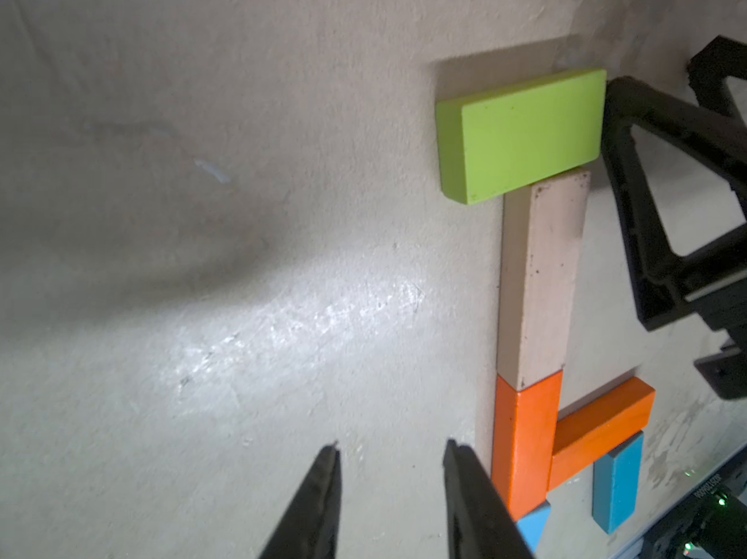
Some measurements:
Is 9 cm more than the distance from the fingertips to the orange block at column 611, row 418?
(A) Yes
(B) No
=> B
In this picture, the tan wooden block at column 542, row 208 is left of the gripper or right?
(A) left
(B) right
=> B
Distance between end-effector fingertips and the blue block at column 619, row 466?
(A) 33.1 cm
(B) 22.5 cm
=> B
what sideways move puts the gripper in line with the green block at column 515, row 134?
(A) left 3.5 cm
(B) right 3.5 cm
=> B
Would the hand remain short of the green block at column 515, row 134 following a 8 cm forward move along its axis?
(A) Yes
(B) No
=> B
